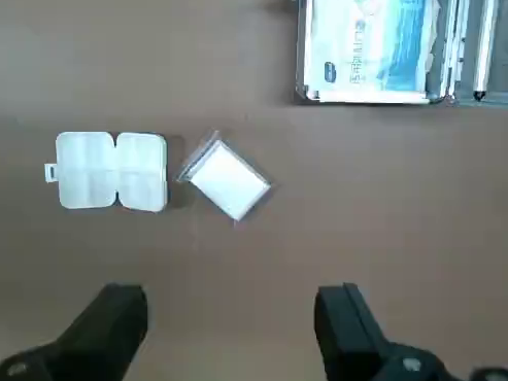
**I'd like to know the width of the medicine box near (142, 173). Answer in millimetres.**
roughly 109 mm

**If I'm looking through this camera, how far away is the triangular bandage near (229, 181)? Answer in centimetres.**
roughly 56.0 cm

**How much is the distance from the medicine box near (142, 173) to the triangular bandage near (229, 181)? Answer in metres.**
roughly 0.124 m

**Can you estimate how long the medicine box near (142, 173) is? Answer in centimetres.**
roughly 18.4 cm

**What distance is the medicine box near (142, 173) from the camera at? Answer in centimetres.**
roughly 56.5 cm

